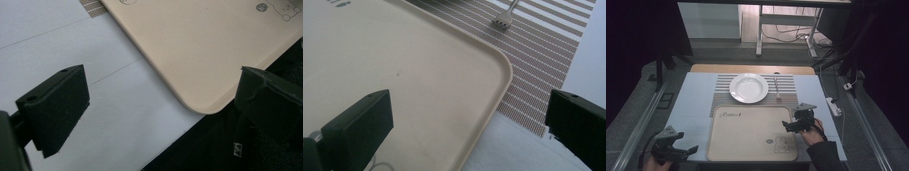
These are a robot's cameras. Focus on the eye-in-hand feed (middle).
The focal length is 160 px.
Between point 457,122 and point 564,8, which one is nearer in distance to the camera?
point 457,122

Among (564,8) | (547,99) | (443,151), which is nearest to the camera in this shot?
(443,151)

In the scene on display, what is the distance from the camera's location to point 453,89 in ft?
0.552

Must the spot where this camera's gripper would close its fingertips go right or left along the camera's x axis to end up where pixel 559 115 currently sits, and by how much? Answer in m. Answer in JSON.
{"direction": "right", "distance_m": 0.048}

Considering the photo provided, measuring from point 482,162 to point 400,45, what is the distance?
0.160 m

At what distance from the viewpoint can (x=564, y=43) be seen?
20.9 cm

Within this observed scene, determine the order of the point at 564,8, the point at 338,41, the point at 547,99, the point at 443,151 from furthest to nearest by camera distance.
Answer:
the point at 564,8 > the point at 338,41 > the point at 547,99 > the point at 443,151

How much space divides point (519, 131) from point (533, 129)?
0.050 feet

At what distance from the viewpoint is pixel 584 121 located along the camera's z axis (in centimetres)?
6.9

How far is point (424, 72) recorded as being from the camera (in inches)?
6.93

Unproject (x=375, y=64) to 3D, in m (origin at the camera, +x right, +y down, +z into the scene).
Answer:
(-0.092, -0.024, 0.178)

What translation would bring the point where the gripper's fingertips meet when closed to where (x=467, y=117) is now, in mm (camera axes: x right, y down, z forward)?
(5, 26, 43)

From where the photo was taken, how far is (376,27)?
8.01 inches

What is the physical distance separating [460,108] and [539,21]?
0.180 m

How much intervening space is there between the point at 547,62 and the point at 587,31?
9.3 centimetres

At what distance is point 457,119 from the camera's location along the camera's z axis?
0.154m

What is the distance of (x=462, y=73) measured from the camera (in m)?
0.177

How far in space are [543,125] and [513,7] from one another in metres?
0.180

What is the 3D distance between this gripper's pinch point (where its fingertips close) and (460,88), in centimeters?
5.7

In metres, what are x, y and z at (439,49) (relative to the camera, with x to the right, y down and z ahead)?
(-0.018, -0.044, 0.191)

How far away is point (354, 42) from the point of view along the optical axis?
19.1 centimetres

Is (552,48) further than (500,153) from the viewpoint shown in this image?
Yes

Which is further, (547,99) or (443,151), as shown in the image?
(547,99)

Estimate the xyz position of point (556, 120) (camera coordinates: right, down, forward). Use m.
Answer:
(0.056, 0.020, 0.085)

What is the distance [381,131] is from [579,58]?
9.43 inches

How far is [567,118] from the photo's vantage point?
0.078 meters

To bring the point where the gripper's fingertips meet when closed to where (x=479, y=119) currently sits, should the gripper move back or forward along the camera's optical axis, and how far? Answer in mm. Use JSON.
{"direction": "forward", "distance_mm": 43}
